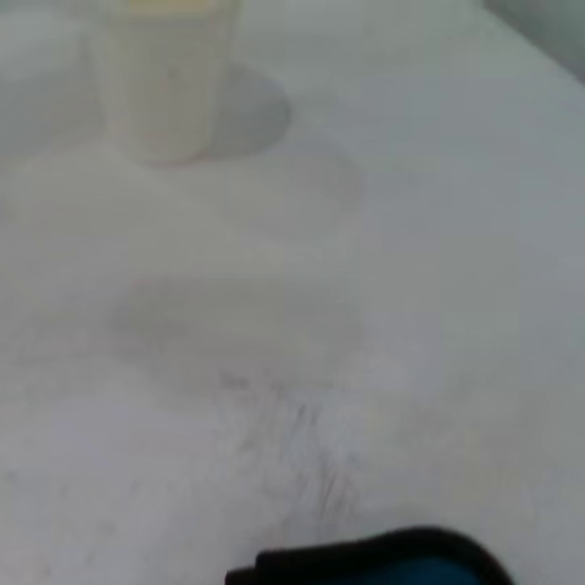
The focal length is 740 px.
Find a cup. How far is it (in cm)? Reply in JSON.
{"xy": [162, 51], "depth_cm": 27.9}
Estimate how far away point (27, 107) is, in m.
0.34
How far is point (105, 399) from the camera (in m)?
0.26
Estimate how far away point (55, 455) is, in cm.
24.5
